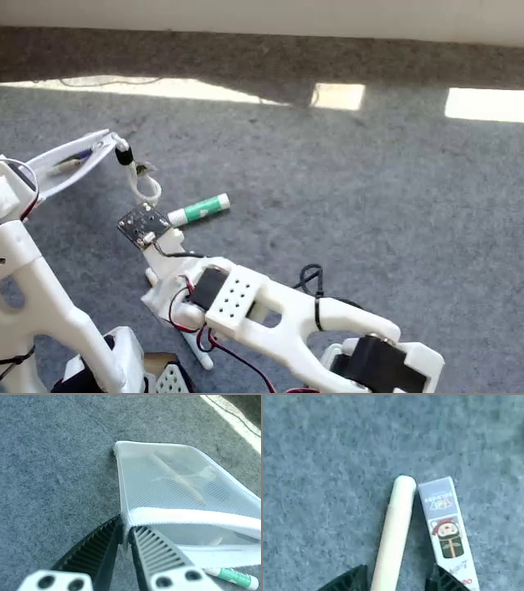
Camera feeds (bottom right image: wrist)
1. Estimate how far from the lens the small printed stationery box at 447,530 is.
Around 14.5 cm.
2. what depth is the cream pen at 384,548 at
Around 15.5 cm.
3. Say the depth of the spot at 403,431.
Around 17.1 cm.
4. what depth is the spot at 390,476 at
Around 16.9 cm.
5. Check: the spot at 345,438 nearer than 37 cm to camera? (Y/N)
Y.
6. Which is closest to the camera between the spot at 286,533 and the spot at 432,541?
The spot at 432,541.
